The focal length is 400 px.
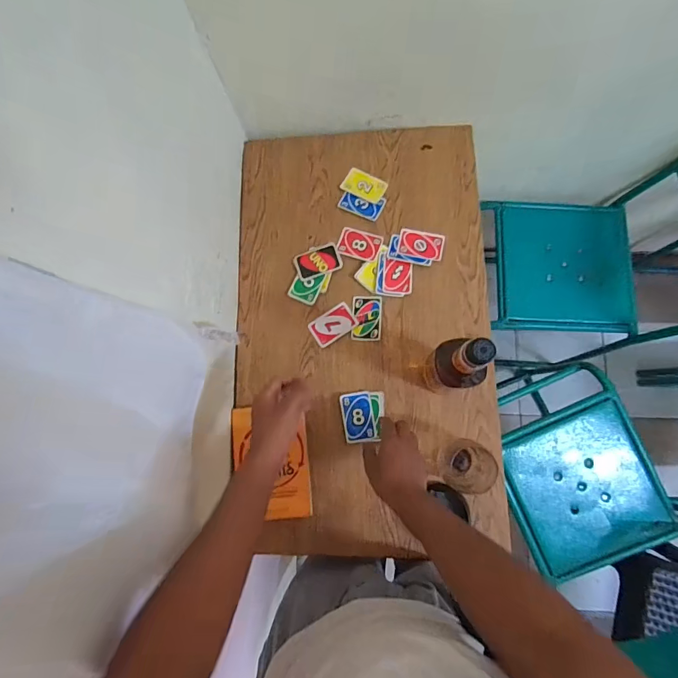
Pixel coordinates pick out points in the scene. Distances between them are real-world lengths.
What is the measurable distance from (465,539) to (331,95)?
2.897 ft

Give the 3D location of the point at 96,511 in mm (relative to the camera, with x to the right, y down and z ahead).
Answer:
(-213, 152, 349)

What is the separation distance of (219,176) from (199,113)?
0.373 feet

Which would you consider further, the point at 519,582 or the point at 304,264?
the point at 304,264

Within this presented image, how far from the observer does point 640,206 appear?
123.7cm

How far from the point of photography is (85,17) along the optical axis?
1.318ft

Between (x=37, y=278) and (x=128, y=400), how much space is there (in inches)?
5.70

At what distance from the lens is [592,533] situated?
898 mm

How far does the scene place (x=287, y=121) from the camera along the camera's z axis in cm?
87.7

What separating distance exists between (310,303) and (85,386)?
47.1 cm

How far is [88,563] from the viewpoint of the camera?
0.339 metres

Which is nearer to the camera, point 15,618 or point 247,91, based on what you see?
point 15,618

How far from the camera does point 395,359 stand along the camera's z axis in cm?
73.1

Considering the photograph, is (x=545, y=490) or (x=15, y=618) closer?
(x=15, y=618)

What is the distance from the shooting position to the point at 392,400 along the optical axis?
0.719 metres

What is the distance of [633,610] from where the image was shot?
0.839 meters

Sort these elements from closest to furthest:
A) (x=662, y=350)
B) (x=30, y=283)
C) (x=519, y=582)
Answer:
(x=30, y=283), (x=519, y=582), (x=662, y=350)

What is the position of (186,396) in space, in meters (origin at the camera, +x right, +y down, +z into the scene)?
(-0.185, 0.070, 0.480)

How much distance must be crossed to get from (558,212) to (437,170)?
0.401m

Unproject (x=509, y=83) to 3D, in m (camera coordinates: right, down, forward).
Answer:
(0.335, -0.502, 0.780)

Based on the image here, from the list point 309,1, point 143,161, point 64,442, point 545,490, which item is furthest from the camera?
point 545,490

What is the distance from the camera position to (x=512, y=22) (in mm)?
732

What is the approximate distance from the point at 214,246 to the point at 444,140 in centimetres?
50.2
